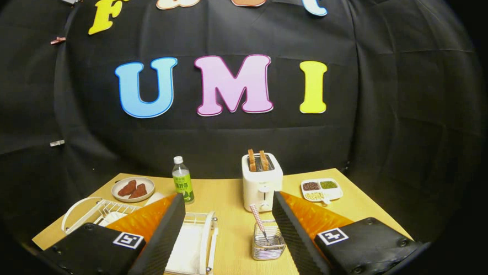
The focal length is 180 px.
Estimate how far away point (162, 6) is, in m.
0.695
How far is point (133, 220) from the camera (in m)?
0.087
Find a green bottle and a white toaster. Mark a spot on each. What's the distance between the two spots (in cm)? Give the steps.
Green bottle: at (183, 180), depth ≈ 55.6 cm
White toaster: at (262, 183), depth ≈ 48.2 cm
Difference in the image plane ≈ 24.7 cm
Depth difference = 55.6 - 48.2 = 7.4 cm
Total distance = √(difference in the image plane² + depth difference²) = √(24.7² + 7.4²) = 25.8 cm
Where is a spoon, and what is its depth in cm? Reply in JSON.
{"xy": [259, 223], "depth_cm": 34.4}
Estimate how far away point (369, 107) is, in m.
0.793
